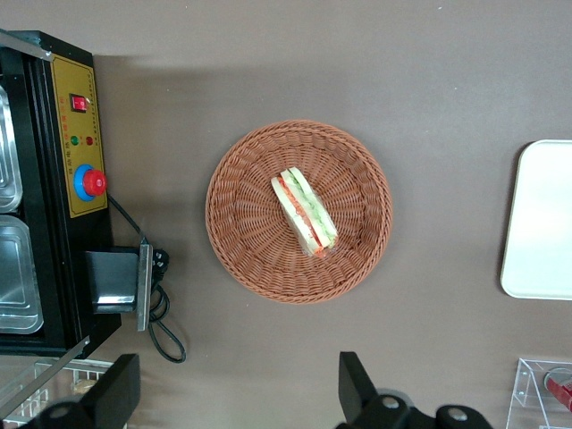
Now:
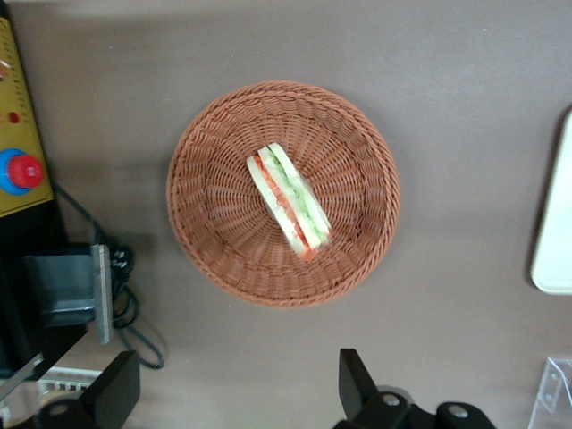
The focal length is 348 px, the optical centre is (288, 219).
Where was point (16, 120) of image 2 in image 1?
[90, 142]
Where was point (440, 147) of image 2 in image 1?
[424, 175]
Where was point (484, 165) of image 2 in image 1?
[460, 190]
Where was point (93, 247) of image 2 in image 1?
[141, 246]
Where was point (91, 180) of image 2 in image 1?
[140, 194]
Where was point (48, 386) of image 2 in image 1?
[80, 376]
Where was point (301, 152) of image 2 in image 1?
[314, 175]
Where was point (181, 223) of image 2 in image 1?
[215, 229]
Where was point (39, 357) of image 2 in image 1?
[87, 339]
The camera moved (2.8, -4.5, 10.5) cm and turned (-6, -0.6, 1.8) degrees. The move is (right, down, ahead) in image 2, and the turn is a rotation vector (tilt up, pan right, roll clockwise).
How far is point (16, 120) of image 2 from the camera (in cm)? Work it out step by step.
In image 1: (90, 142)
Lens distortion: small
With the camera's turn undone = (90, 142) rotated by (6, 0.6, -1.8) degrees = (86, 110)
Disparity in x = 86 - 16 = 70 px
Pixels from centre = 86 - 288 = -202 px
Depth = (focal length * move right - pixels from centre * move ahead) / disparity = (348 * 2.8 - (-202) * 10.5) / 70 = (974.4 - (-2121)) / 70 = 3095.4 / 70 = 44.2 cm
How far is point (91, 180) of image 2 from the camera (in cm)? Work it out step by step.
In image 1: (140, 194)
Lens distortion: small
With the camera's turn undone = (140, 194) rotated by (6, 0.6, -1.8) degrees = (141, 162)
Disparity in x = 141 - 91 = 50 px
Pixels from centre = 141 - 288 = -147 px
Depth = (focal length * move right - pixels from centre * move ahead) / disparity = (348 * 2.8 - (-147) * 10.5) / 50 = (974.4 - (-1543.5)) / 50 = 2517.9 / 50 = 50.4 cm
